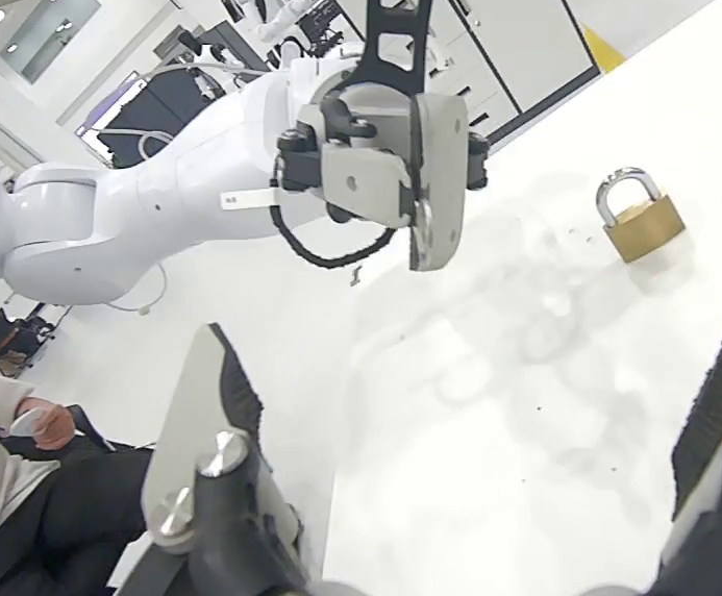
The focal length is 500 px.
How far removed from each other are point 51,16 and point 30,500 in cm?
659.5

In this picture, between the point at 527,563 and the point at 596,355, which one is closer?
the point at 527,563

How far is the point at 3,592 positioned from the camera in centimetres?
97.1

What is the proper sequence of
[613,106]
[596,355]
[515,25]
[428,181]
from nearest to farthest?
[428,181]
[596,355]
[613,106]
[515,25]

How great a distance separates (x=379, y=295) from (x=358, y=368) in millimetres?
99

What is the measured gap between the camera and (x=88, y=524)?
3.599 ft

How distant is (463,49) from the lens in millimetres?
1846

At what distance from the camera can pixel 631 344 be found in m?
0.272

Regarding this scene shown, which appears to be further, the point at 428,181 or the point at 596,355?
the point at 596,355

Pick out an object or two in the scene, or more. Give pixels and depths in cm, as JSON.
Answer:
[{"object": "brass padlock", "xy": [646, 229], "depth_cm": 29.8}]

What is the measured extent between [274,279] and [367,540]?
2.895 m

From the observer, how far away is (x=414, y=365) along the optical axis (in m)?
0.419

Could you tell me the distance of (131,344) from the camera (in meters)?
4.150

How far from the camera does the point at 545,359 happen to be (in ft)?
1.030

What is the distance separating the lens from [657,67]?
1.432 feet

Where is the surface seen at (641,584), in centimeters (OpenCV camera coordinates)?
(12.1, 12.5, 19.2)

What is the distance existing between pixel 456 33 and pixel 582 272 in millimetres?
1786

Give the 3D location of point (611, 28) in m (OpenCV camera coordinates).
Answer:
(1.142, -1.246, 2.077)
